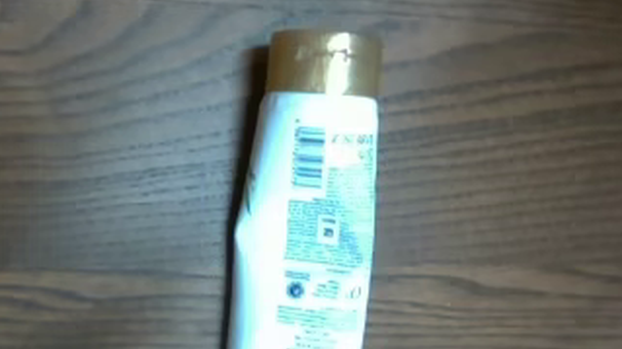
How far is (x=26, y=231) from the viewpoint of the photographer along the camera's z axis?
0.262 meters

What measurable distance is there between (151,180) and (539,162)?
19.6cm

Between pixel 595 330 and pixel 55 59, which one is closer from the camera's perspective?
pixel 55 59

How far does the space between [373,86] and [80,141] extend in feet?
0.420

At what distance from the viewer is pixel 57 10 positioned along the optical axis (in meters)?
0.270

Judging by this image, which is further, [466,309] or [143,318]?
[466,309]

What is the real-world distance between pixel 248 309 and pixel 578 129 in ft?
0.644

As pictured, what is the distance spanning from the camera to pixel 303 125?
0.265 m

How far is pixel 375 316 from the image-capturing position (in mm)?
315

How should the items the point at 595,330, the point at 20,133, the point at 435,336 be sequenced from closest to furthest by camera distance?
the point at 20,133, the point at 435,336, the point at 595,330

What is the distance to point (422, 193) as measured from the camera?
1.063 feet

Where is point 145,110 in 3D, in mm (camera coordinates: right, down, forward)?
(-74, -29, 281)

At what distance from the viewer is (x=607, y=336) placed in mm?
358

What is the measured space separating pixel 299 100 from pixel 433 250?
111 mm

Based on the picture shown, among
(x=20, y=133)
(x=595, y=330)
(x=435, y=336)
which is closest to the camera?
(x=20, y=133)

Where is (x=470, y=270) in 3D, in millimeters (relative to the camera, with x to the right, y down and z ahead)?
(79, 49, 332)

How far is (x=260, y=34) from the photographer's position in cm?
30.0

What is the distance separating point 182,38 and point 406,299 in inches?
6.49

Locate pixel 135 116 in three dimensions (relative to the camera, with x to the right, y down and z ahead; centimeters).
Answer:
(-7.9, -2.6, 28.0)

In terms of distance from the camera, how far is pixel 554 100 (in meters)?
0.349

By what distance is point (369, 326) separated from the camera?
0.314 meters

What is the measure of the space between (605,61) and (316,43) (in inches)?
6.80
